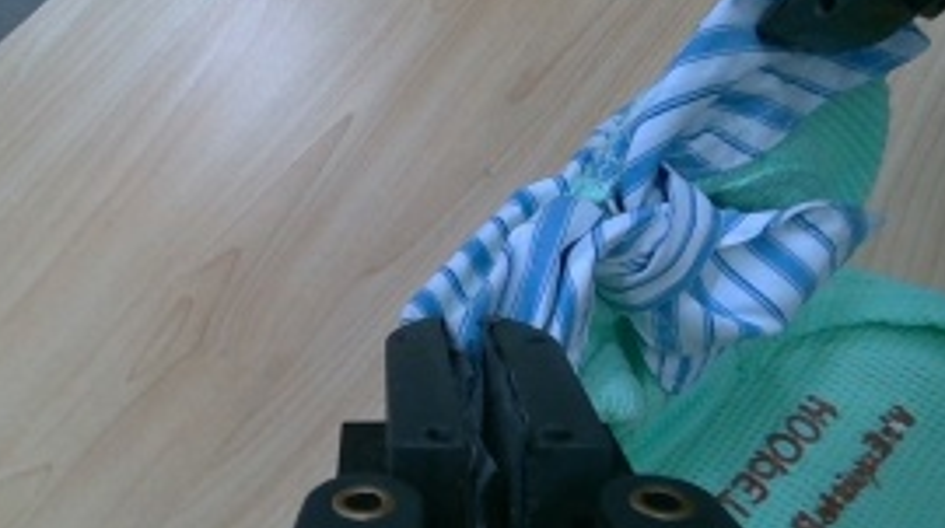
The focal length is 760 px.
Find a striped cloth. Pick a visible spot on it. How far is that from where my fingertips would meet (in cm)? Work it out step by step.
Where the fingertips would meet: pixel (450, 390), depth: about 11.4 cm
Striped cloth: pixel (614, 236), depth: about 10.5 cm
Forward = object depth - fingertip depth = 10.5 - 11.4 = -0.9 cm
Right of the fingertips: about 2.2 cm
Down from the fingertips: about -2.2 cm
Total distance = sqrt(forward^2 + right^2 + down^2) = sqrt((-0.9)^2 + 2.2^2 + (-2.2)^2) = 3.2 cm
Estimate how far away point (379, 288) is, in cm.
26.2
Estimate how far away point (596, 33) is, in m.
0.30
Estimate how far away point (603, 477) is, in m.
0.07
